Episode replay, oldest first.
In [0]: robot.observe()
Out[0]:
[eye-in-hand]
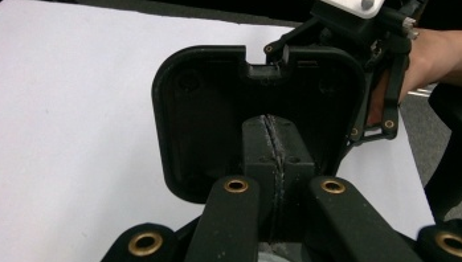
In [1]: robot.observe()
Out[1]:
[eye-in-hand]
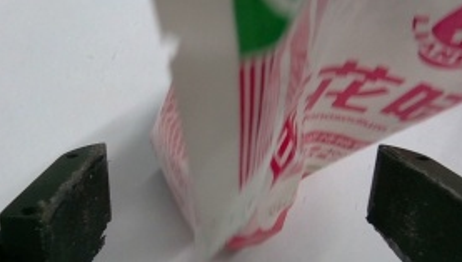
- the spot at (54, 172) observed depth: 7.9 centimetres.
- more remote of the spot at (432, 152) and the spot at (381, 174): The spot at (432, 152).
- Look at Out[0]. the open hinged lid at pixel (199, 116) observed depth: 10.3 centimetres.
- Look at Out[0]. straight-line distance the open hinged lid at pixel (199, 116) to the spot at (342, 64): 5.1 centimetres.
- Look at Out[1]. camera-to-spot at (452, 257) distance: 7.3 centimetres.
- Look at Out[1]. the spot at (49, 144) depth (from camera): 18.8 centimetres.
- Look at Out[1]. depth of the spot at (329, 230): 19.0 centimetres.
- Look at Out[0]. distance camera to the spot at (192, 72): 8.4 centimetres.
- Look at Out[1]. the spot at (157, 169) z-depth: 19.2 centimetres.
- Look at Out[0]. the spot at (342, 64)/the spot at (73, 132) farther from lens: The spot at (73, 132).
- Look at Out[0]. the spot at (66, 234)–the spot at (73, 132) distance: 9.2 centimetres.
